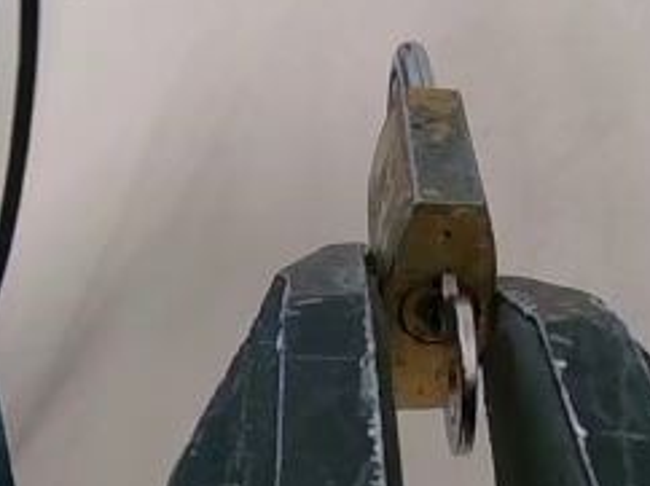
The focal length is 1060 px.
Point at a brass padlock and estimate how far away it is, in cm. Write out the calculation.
Location: (428, 189)
Opposite edges: (374, 258), (493, 238)
Span in pixels = sqrt((493 - 374)^2 + (258 - 238)^2) = 121 px
Actual span ≈ 1.1 cm
Distance from the camera = focal length * actual span / span in pixels = 1060 * 1.1 / 121 = 9.6 cm
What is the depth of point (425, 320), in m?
0.10
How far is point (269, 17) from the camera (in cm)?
33.1
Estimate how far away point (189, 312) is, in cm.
29.3
